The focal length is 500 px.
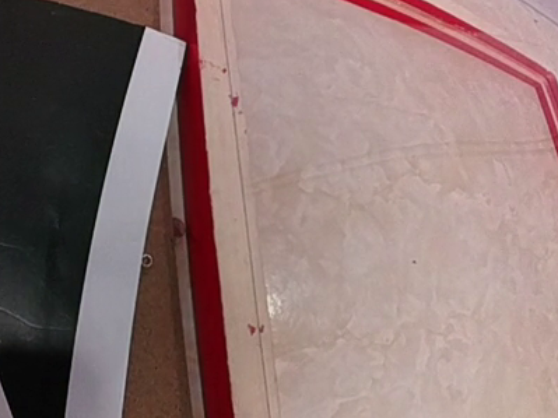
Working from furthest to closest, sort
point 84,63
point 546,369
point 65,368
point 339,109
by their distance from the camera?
point 546,369
point 339,109
point 84,63
point 65,368

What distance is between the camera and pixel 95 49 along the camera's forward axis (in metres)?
0.157

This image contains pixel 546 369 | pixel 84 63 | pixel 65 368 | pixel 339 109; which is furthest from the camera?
pixel 546 369

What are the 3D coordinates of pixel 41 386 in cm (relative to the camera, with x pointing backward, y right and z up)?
(-11.6, -6.4, -4.7)

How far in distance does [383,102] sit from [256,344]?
0.462 feet

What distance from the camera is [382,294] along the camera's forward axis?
0.650ft

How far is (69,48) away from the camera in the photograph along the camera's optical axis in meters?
0.152

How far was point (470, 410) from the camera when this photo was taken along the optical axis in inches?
8.19

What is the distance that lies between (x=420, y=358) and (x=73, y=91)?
0.560 feet

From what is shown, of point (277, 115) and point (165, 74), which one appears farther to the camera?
point (277, 115)

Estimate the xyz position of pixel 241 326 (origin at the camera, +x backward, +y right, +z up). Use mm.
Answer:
(-156, -12, -38)

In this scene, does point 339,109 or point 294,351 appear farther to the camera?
point 339,109

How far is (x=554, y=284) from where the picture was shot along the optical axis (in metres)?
0.287

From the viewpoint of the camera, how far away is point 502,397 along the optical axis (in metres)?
0.224

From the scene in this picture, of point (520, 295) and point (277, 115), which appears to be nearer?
point (277, 115)

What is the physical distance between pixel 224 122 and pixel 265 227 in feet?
0.132

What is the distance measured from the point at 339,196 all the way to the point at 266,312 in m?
0.062

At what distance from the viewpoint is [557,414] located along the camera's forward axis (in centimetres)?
25.2

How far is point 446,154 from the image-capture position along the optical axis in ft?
0.840

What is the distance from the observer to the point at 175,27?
0.183 meters

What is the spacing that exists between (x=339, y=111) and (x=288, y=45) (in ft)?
0.123

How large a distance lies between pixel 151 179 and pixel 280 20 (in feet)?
0.361

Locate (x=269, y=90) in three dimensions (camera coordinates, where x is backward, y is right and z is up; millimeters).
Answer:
(-200, -4, 49)
